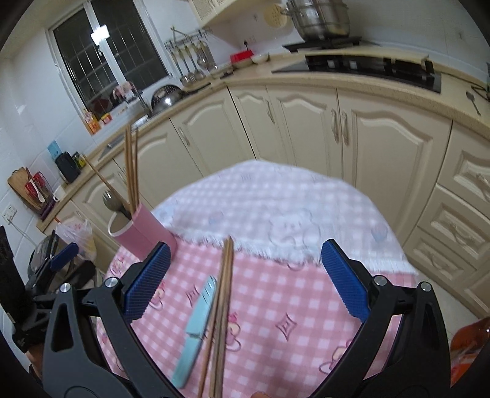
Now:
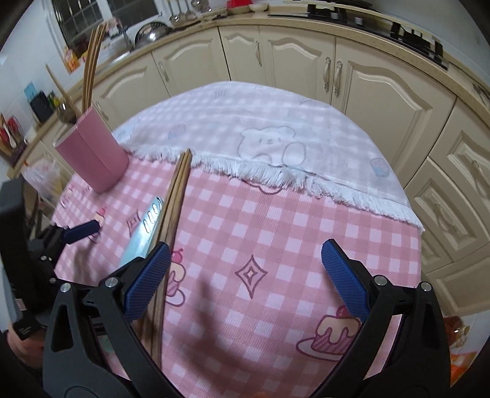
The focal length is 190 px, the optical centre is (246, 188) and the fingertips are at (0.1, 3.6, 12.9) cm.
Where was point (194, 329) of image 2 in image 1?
[248, 364]
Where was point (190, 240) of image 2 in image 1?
[241, 306]
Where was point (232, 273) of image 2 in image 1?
[273, 326]
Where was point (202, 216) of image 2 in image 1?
[248, 289]
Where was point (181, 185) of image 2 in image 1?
[229, 267]
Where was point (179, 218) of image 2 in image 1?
[231, 291]
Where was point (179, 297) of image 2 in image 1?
[236, 345]
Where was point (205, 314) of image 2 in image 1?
[256, 354]
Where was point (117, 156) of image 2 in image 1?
[167, 240]
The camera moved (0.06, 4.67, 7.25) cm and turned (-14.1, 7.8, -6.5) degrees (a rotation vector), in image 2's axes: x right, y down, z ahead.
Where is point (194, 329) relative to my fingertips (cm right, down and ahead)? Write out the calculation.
In image 1: (248, 364)
Lens distortion: too large to triangulate
Estimated depth ≈ 11.9 cm
Right of the camera ≈ -4.3 cm
Down from the camera ≈ 11.6 cm
From the fingertips = (right, down, depth) - fingertips = (-4.3, 11.6, 11.9) - (0.1, 3.6, 12.9) = (-4.4, 8.0, -1.0) cm
Is that point where the fingertips would close? no
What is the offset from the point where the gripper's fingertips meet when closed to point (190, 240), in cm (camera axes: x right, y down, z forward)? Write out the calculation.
In image 1: (241, 306)
Lens distortion: significant, but it mostly cancels in the depth
Without the rotation = (241, 306) rotated by (14.1, -7.8, 6.5) degrees = (207, 248)
Shift in x = 207 - 190 = 17 px
Pixels from centre = 207 - 246 = -39 px
Depth = (focal length × move right - pixels from centre × move ahead) / shift = (190 × 0.06 - (-39) × 7.25) / 17 = (11.4 - (-282.75)) / 17 = 294.15 / 17 = 17.3 cm
Right of the camera ≈ -5.5 cm
Down from the camera ≈ 5.0 cm
From the fingertips = (right, down, depth) - fingertips = (-5.5, 5.0, 17.3) - (0.1, 3.6, 12.9) = (-5.6, 1.4, 4.4) cm
Is that point where the fingertips would close? no
